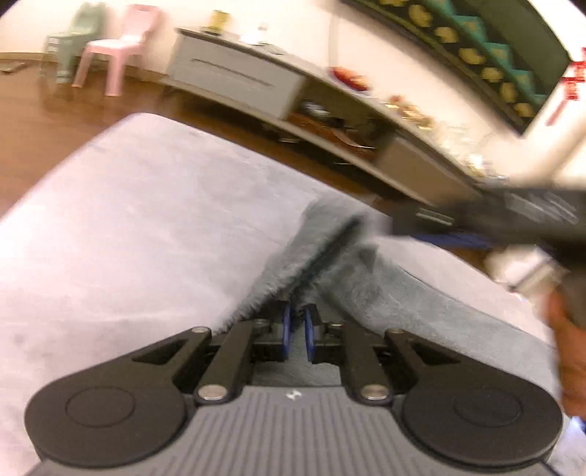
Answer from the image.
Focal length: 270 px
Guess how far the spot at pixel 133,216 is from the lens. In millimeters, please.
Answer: About 172 millimeters
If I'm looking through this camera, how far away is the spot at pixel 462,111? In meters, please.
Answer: About 1.232 meters
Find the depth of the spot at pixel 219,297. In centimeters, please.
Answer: About 16.5 centimeters
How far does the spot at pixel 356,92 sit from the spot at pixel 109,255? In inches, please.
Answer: About 50.9 inches
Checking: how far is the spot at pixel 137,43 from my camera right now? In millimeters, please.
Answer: About 989 millimeters
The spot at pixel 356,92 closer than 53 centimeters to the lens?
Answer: No
